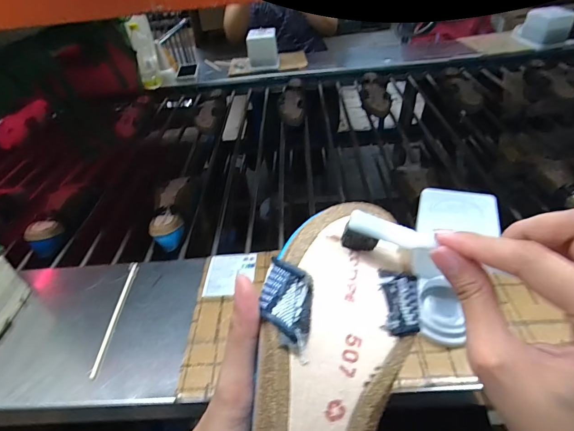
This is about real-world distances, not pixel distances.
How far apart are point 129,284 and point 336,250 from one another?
1.580 feet

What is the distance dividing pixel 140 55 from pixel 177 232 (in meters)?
0.978

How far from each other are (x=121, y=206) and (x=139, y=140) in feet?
1.222

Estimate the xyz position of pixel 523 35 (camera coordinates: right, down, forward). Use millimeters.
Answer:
(897, -683, 1367)

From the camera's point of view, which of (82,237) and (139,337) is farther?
(82,237)

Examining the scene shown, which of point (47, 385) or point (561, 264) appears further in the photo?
point (47, 385)

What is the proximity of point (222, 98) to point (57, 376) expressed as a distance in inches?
38.75

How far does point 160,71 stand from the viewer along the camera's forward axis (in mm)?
1371

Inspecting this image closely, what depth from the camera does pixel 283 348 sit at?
0.176 meters

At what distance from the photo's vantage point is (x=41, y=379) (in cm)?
47.4

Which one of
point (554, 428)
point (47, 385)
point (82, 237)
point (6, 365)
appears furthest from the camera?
point (82, 237)

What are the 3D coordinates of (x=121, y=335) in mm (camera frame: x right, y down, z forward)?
(-235, 170, 513)

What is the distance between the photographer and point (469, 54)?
4.458ft

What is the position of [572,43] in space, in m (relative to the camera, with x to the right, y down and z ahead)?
(1.050, -0.630, 1.325)

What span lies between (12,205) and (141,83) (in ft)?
2.196

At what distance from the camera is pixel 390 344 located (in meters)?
0.191

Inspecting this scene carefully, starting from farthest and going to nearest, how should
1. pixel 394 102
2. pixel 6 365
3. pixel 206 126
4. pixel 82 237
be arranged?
pixel 394 102, pixel 206 126, pixel 82 237, pixel 6 365

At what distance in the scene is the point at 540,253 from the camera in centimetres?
16.3

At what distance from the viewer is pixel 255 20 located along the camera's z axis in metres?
1.602

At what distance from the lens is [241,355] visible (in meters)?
0.187

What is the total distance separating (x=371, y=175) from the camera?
1.131 m

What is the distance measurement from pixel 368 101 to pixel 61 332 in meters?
0.975

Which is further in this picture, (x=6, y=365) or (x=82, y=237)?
(x=82, y=237)
